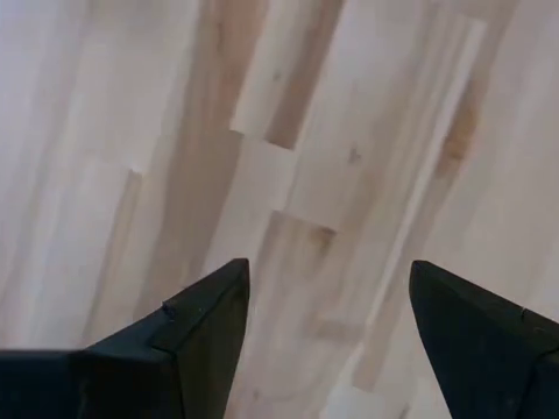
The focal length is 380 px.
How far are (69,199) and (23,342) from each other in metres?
0.110

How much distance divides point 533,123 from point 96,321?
1.046ft

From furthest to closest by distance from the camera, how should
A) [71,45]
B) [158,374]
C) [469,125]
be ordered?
[71,45] → [469,125] → [158,374]

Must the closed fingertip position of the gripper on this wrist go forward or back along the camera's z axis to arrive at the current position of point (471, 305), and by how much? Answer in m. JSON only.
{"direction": "back", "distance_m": 0.035}

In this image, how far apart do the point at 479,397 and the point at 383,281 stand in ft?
0.579

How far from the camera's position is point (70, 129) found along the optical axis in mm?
259

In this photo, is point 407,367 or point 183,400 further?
point 407,367

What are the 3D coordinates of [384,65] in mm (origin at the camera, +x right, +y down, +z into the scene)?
(66, -90, 232)

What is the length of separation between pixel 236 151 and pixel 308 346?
139 millimetres

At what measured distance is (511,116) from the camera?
22.5 centimetres

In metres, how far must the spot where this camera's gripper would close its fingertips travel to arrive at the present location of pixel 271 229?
0.143

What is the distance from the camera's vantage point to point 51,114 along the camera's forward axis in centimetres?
26.0

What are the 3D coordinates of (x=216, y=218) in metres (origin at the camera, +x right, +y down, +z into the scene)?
(-0.042, 0.006, 0.254)

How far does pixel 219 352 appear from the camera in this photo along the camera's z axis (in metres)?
0.080

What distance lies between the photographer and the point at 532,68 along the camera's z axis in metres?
0.221

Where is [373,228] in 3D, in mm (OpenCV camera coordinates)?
(61, 12, 242)

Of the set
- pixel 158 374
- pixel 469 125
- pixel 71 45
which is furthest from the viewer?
pixel 71 45

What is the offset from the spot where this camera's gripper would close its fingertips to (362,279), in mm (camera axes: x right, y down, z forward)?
(38, 27, 138)

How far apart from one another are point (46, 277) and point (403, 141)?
10.25 inches

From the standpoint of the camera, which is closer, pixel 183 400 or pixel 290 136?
pixel 183 400

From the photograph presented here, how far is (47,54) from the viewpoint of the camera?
256mm

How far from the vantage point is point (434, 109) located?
9.08 inches

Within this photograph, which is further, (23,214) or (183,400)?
(23,214)

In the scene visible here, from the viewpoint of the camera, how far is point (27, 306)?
27.5 centimetres

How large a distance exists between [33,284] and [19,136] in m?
0.102

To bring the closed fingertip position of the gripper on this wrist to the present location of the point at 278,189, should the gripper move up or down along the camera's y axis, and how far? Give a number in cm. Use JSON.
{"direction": "up", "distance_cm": 3.3}

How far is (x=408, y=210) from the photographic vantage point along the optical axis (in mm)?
238
